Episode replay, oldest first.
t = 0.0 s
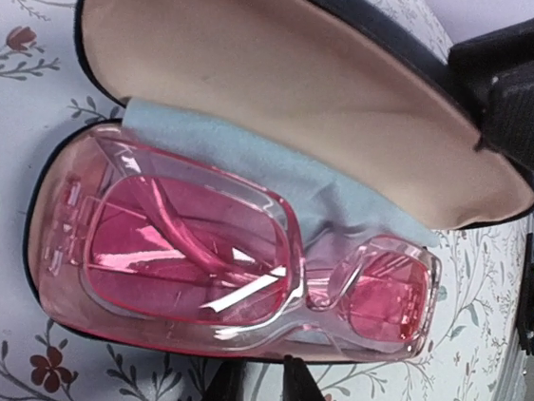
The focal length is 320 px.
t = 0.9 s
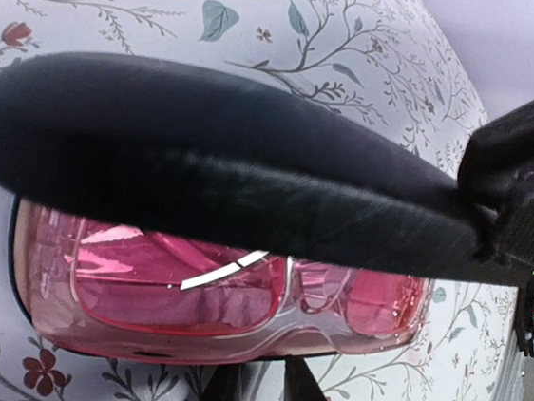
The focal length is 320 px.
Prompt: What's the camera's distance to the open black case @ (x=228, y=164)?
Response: approximately 0.031 m

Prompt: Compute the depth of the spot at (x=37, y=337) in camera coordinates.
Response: approximately 0.066 m

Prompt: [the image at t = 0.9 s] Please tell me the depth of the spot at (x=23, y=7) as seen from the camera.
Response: approximately 0.083 m

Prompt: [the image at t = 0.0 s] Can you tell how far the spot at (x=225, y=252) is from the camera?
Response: approximately 0.092 m

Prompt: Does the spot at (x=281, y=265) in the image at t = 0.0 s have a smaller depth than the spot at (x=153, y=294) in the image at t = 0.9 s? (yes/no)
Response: no

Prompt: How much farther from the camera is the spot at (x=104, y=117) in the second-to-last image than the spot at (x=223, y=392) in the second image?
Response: 0.025 m

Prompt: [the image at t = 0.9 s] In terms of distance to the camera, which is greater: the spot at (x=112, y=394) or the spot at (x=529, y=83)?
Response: the spot at (x=529, y=83)

